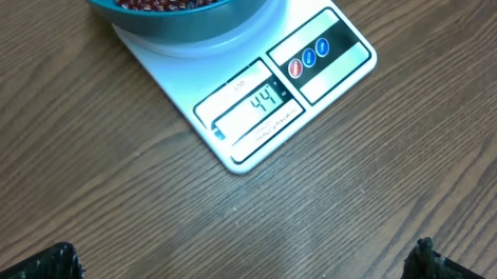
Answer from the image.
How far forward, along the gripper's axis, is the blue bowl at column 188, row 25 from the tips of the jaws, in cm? about 14.4 cm
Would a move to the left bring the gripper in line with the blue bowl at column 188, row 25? yes
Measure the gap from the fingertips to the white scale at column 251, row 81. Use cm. about 18.5 cm
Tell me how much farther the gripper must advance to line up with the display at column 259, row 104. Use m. about 0.175 m
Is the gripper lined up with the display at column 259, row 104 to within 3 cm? yes
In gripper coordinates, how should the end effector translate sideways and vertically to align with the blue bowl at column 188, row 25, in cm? left 3.5 cm; up 4.5 cm
